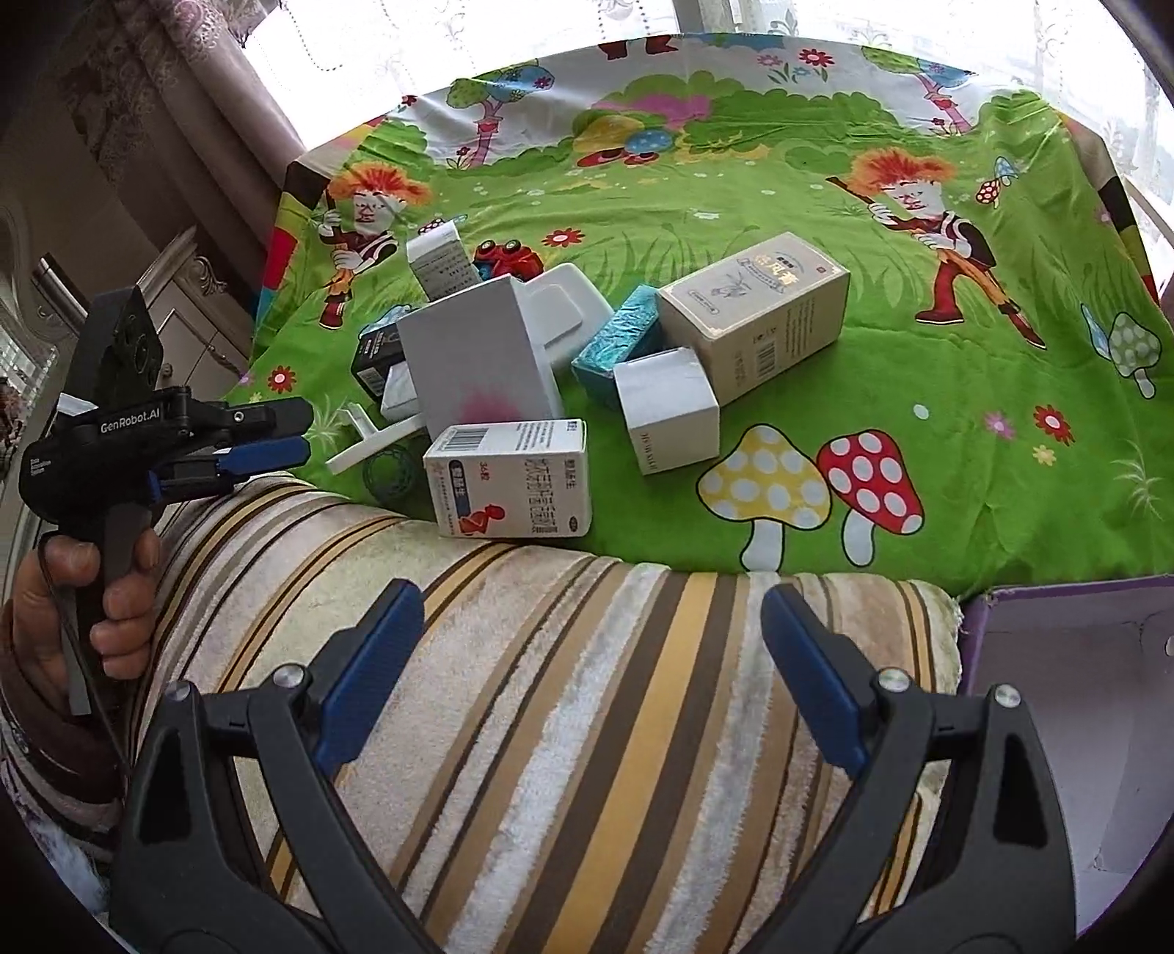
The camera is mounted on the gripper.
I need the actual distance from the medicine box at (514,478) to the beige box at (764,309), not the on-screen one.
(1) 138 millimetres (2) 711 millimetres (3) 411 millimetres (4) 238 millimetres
1
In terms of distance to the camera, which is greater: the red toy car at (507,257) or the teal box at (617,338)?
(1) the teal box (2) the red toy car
2
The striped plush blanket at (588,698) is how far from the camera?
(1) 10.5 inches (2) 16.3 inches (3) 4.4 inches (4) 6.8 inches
3
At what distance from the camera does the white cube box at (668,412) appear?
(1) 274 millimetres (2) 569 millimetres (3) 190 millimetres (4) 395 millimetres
3
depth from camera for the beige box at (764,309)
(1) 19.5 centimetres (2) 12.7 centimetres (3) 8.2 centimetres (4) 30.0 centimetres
1
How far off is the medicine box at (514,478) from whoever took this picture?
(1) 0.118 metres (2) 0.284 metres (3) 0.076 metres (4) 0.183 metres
4
